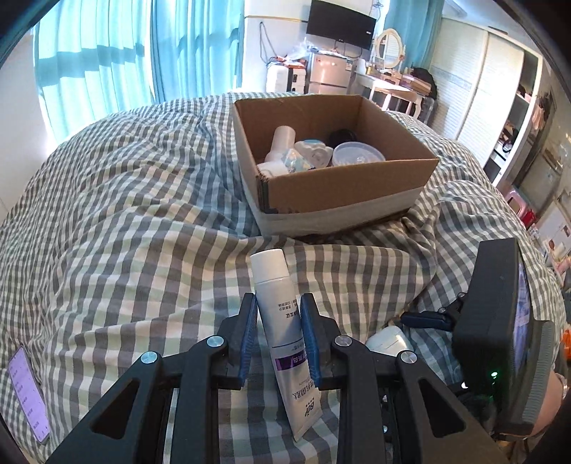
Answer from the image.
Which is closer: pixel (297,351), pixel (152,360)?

pixel (152,360)

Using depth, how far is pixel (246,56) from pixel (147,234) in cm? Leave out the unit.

224.8

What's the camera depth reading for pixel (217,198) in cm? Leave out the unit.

26.7

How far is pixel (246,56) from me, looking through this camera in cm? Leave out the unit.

150.7

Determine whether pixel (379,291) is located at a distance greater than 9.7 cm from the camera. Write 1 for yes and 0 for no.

1

